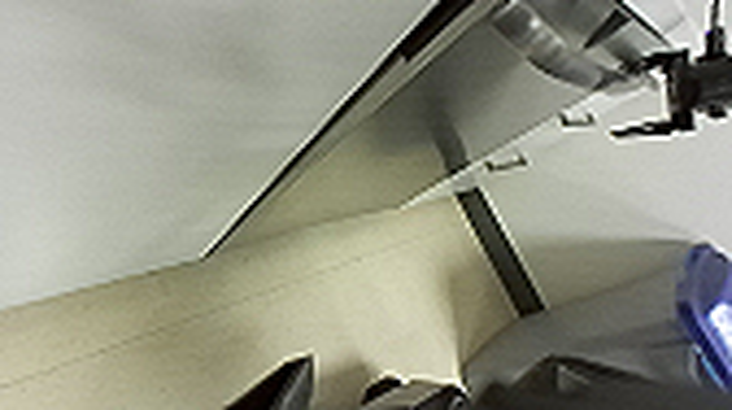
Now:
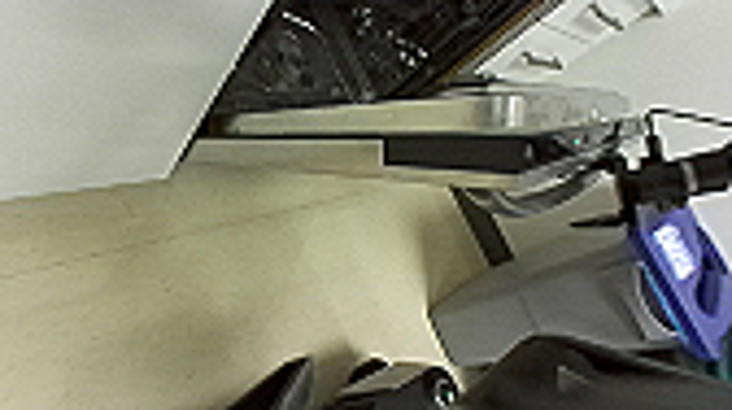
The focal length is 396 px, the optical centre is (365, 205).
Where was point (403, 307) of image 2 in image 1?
[418, 325]
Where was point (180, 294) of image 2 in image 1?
[196, 310]
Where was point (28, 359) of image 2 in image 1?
[43, 377]
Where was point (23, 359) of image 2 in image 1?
[39, 377]
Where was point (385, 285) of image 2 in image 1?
[400, 302]
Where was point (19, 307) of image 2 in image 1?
[36, 322]
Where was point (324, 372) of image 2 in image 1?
[341, 392]
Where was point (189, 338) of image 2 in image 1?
[205, 355]
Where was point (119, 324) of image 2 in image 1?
[135, 341]
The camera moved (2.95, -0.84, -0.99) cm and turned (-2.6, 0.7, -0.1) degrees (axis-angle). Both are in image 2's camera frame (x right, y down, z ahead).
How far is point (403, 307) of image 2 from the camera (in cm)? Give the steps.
In image 1: (418, 325)
Lens distortion: small
Corrected for the turn = (418, 325) rotated by (2.6, -0.7, 0.1) degrees = (412, 306)
Disparity in x = 412 - 403 = 9 px, too small to triangulate
Depth ≈ 124.1 cm
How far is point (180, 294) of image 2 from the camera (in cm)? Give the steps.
In image 1: (196, 310)
Lens distortion: small
Corrected for the turn = (196, 310) rotated by (2.6, -0.7, 0.1) degrees = (192, 291)
Disparity in x = 192 - 180 = 12 px
Pixels from centre = 192 - 365 = -173 px
Depth = (focal length · move right - pixels from centre · move ahead) / disparity = (396 · 2.95 - (-173) · (-0.99)) / 12 = (1168.2 - 171.27) / 12 = 996.93 / 12 = 83.1 cm
